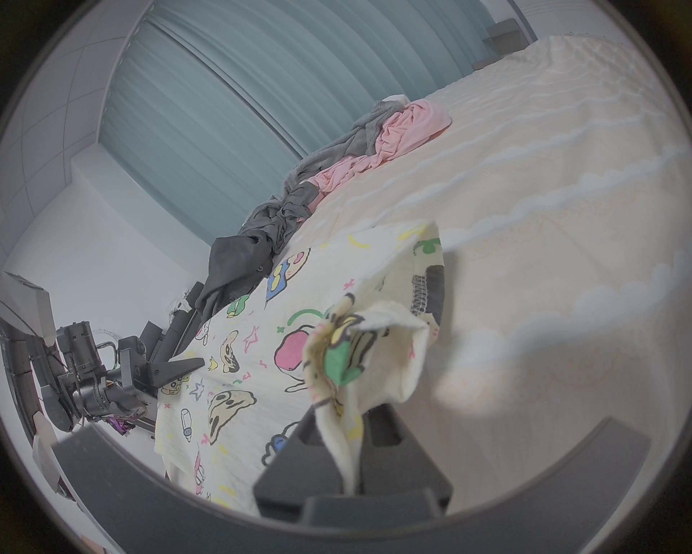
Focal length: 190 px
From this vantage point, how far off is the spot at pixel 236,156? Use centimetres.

The camera is 120 centimetres from the spot at pixel 236,156.

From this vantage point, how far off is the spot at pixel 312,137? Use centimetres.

The camera is 111 centimetres from the spot at pixel 312,137.

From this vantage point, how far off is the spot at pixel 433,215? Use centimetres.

The camera is 14 centimetres from the spot at pixel 433,215.

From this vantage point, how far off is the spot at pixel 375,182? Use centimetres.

The camera is 27 centimetres from the spot at pixel 375,182.

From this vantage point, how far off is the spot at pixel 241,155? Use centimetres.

The camera is 120 centimetres from the spot at pixel 241,155.

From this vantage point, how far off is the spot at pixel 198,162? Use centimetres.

The camera is 120 centimetres from the spot at pixel 198,162.

